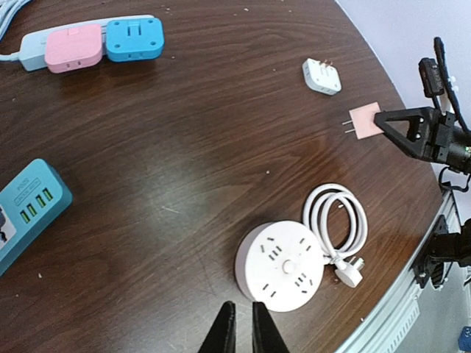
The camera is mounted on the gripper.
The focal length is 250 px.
**A scan reads the image's pixels row by row starting from the bottom. Which does it reach first, the pink cube socket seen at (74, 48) or the teal power strip?**
The teal power strip.

**A scan reads the image's pixels row by row starting from the top. Which does it reach first, the teal power strip or the pink cube socket?**
The pink cube socket.

**If someone blew on the pink cube socket from the side facing away from the middle of the photo, which way would it drift in the image, left or right?**
Right.

